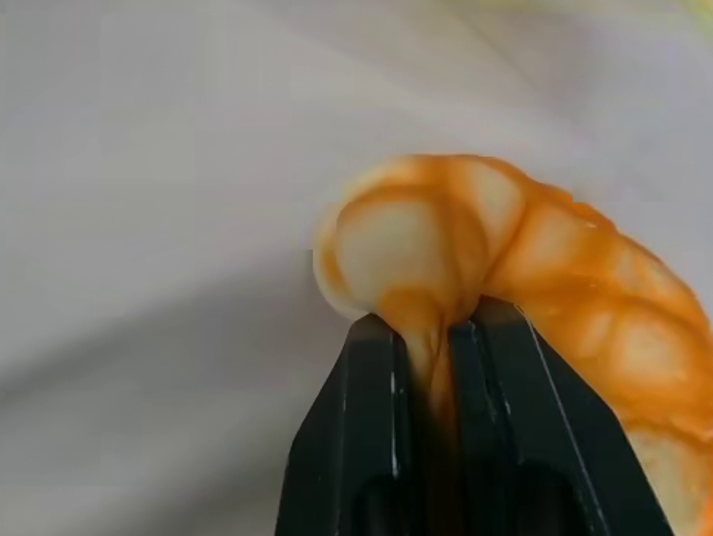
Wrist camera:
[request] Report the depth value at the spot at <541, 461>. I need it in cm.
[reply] 6.0 centimeters
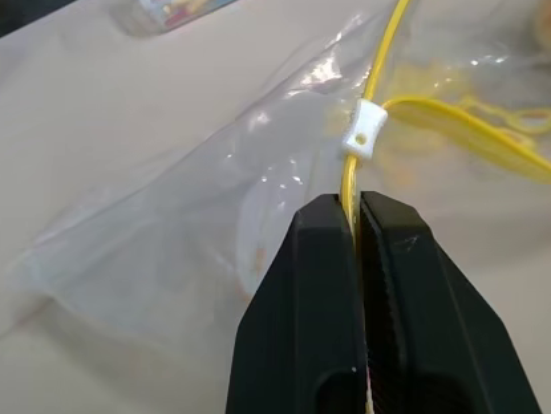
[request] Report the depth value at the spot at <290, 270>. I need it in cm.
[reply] 7.4 centimeters
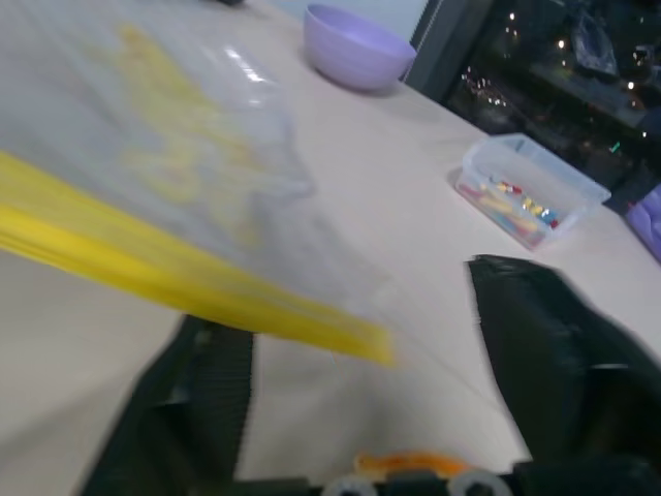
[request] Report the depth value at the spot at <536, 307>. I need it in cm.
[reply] 7.1 centimeters
